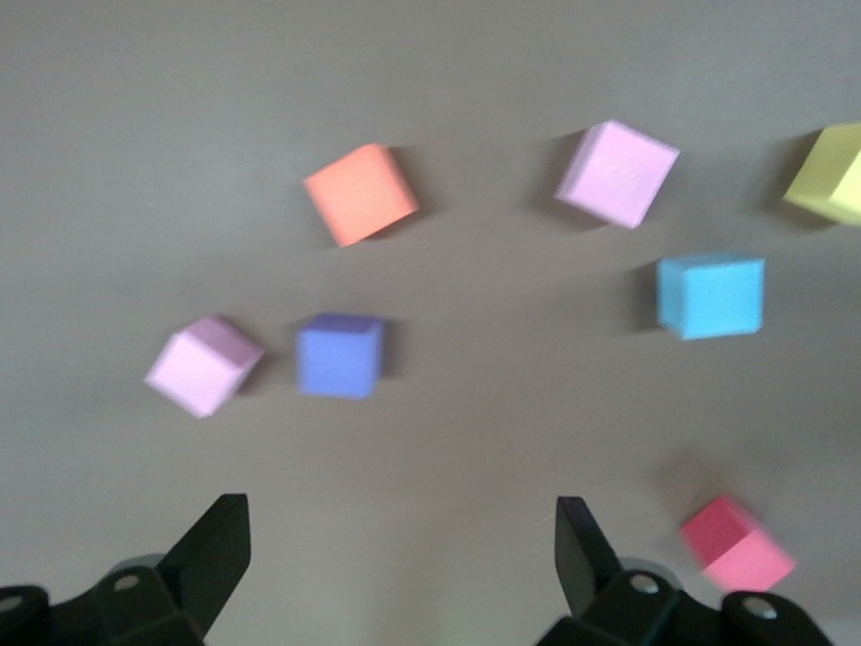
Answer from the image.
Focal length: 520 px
Operator: If the gripper's shell got scuffed by the pink cube at [202, 366], which side, right or left in the camera's view, would the scuff most likely be on?
Robot: left
Operator: Left or right: which direction should I push the light-blue cube at [710, 295] to widen its gap from the photo's centre line?
Robot: right
Operator: With zero at the image's left edge, would a horizontal ruler reading at the yellow cube at [833, 172] exceed one at the purple cube at [337, 357]?
Robot: yes
Operator: If objects in the photo were listed from top to bottom, which of the yellow cube at [833, 172] or the purple cube at [337, 357] would come earlier?
Robot: the yellow cube
Operator: Which way would you flick the pink cube at [202, 366], left or right from the camera's view, to shrink its gap to the orange cube at [358, 194]?
Robot: right
